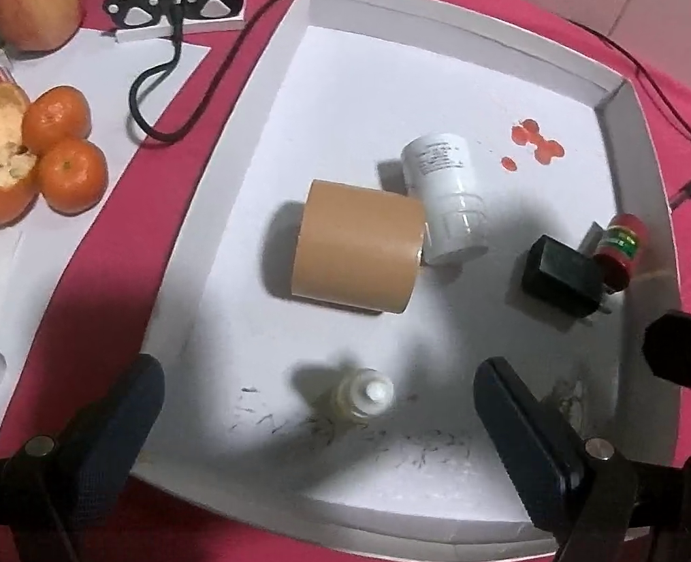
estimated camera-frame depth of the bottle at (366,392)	14.6 centimetres
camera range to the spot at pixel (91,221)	19.9 centimetres
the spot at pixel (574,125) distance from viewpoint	26.3 centimetres
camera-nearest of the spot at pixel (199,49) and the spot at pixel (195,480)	the spot at pixel (195,480)
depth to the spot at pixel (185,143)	22.3 centimetres
